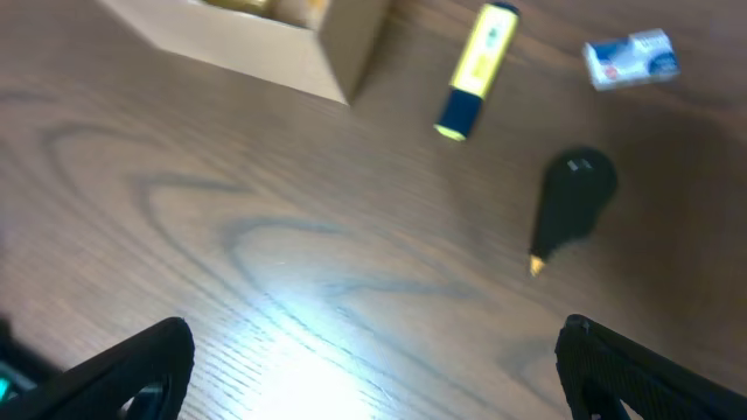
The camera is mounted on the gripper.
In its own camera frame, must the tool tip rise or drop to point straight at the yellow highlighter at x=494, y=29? up
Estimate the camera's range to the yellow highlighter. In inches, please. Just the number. 11.4
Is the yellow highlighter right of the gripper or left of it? right
